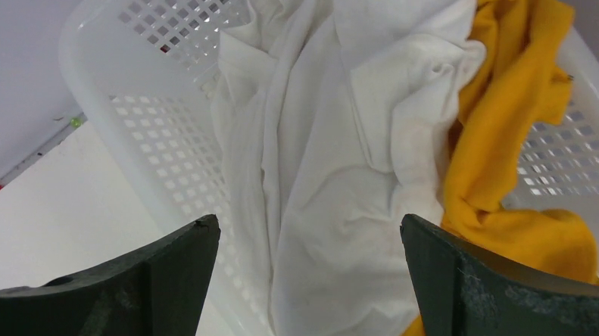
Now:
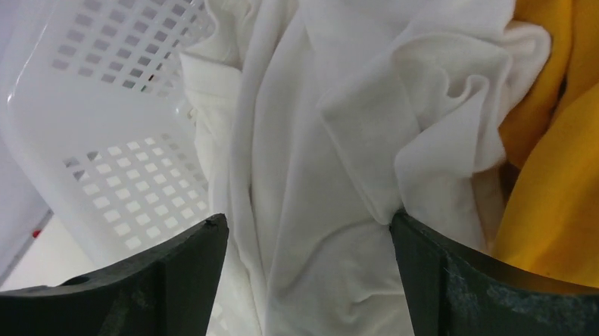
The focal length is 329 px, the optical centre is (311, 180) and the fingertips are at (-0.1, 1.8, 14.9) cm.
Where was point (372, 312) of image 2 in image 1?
[360, 228]
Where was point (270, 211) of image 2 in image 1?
[293, 151]
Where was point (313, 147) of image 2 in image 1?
[334, 107]
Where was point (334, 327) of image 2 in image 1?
[333, 235]
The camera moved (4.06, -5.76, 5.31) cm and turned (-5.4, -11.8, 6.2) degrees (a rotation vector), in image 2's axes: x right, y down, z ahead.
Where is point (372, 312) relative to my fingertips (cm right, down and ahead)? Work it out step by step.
In image 1: (360, 228)
Lens distortion: small
With the camera's turn undone = (360, 228) rotated by (5.4, 11.8, -6.2) degrees = (435, 189)
Disparity in y = 189 − 312 = -123 px
Pixels from centre = 189 − 180 = 9 px
Depth = (focal length × move down − pixels from centre × move ahead) ÷ disparity = (329 × (-5.76) − 9 × 5.31) ÷ (-123) = (-1895.04 − 47.79) ÷ (-123) = -1942.83 ÷ (-123) = 15.8 cm
Right of the camera = (x − centre x) × depth ÷ focal length = (372 − 311) × 15.8 ÷ 329 = 2.9 cm
Down from the camera = (y − centre y) × depth ÷ focal length = (312 − 180) × 15.8 ÷ 329 = 6.3 cm
From the fingertips = (right, down, depth) − fingertips = (2.9, 6.3, 15.8) − (-0.1, 1.8, 14.9) = (3.0, 4.5, 0.9) cm
Between the fingers? no
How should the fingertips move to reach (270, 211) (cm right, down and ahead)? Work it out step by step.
In image 1: (293, 151)
Lens distortion: small
With the camera's turn undone = (293, 151) rotated by (5.4, 11.8, -6.2) degrees = (356, 117)
Disparity in y = 117 − 211 = -94 px
Pixels from centre = 117 − 180 = -63 px
Depth = (focal length × move down − pixels from centre × move ahead) ÷ disparity = (329 × (-5.76) − (-63) × 5.31) ÷ (-94) = (-1895.04 − (-334.53)) ÷ (-94) = -1560.51 ÷ (-94) = 16.6 cm
Right of the camera = (x − centre x) × depth ÷ focal length = (270 − 311) × 16.6 ÷ 329 = -2.1 cm
Down from the camera = (y − centre y) × depth ÷ focal length = (211 − 180) × 16.6 ÷ 329 = 1.6 cm
From the fingertips = (right, down, depth) − fingertips = (-2.1, 1.6, 16.6) − (-0.1, 1.8, 14.9) = (-2.0, -0.2, 1.7) cm
Between the fingers? maybe
